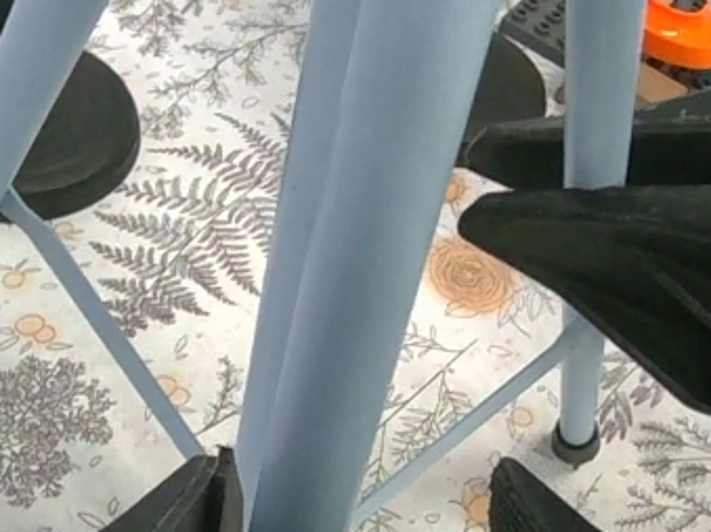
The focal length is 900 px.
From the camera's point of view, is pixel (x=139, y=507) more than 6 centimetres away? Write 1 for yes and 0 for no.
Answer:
1
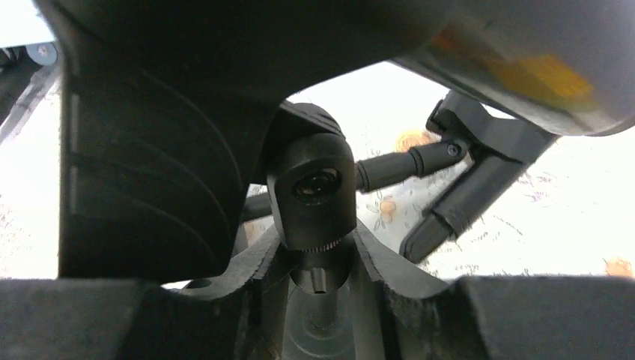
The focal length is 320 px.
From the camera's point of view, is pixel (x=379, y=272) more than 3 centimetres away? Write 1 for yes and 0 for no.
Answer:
1
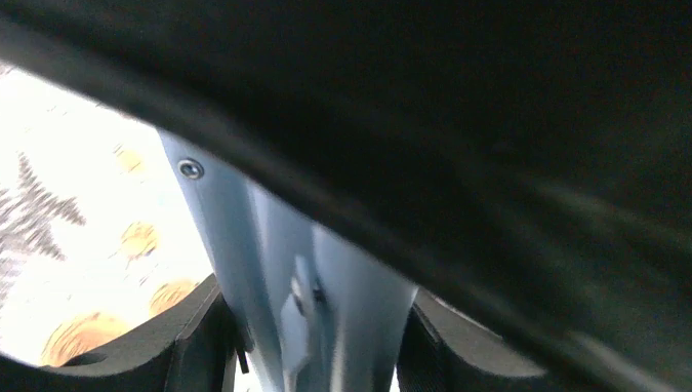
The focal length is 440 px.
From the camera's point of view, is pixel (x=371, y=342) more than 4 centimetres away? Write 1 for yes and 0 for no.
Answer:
1
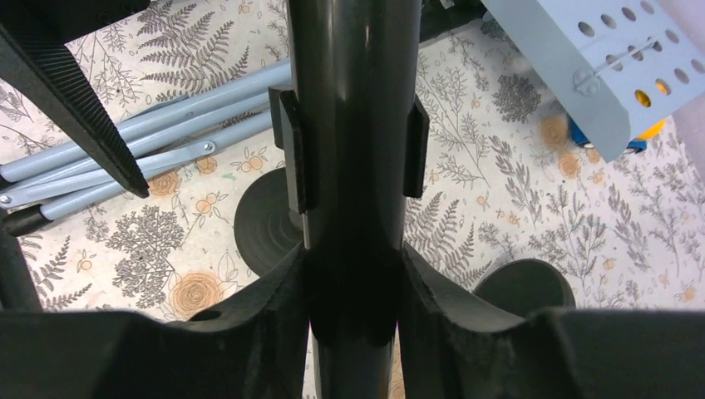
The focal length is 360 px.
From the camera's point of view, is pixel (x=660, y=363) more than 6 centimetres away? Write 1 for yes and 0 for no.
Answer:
0
